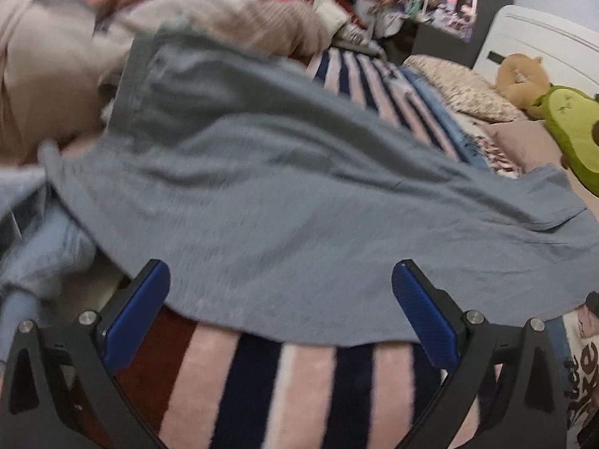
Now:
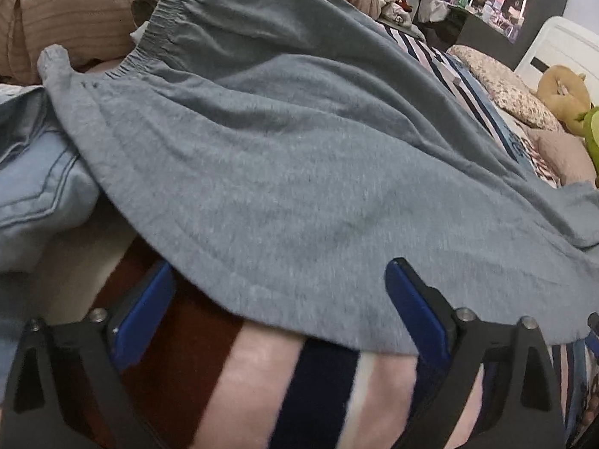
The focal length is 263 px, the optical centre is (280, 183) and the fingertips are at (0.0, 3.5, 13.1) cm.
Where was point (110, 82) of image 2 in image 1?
[91, 164]
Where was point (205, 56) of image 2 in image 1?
[160, 129]
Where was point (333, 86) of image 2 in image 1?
[262, 139]
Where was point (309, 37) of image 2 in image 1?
[241, 99]
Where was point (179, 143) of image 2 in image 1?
[145, 206]
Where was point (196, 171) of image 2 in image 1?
[159, 226]
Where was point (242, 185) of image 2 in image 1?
[193, 232]
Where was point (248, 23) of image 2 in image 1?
[189, 96]
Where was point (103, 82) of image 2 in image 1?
[86, 164]
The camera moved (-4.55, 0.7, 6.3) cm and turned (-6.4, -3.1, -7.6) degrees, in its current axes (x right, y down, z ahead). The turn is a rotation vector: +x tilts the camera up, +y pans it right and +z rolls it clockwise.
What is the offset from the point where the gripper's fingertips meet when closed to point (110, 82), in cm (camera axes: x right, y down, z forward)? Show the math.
Match in image 1: (91, 164)
Lens distortion: too large to triangulate
Depth ≈ 14.4 cm
Right of the camera ≈ -11.8 cm
Down from the camera ≈ -7.0 cm
From the fingertips = (right, down, depth) − fingertips = (-11.8, -7.0, 14.4) − (0.0, 3.5, 13.1) = (-11.8, -10.5, 1.3) cm
Between the fingers? no
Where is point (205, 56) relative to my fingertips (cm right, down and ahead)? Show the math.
Match in image 1: (160, 129)
Lens distortion: too large to triangulate
Depth ≈ 22.1 cm
Right of the camera ≈ -7.2 cm
Down from the camera ≈ -12.1 cm
From the fingertips = (right, down, depth) − fingertips = (-7.2, -12.1, 22.1) − (0.0, 3.5, 13.1) = (-7.2, -15.6, 9.0) cm
Between the fingers? no
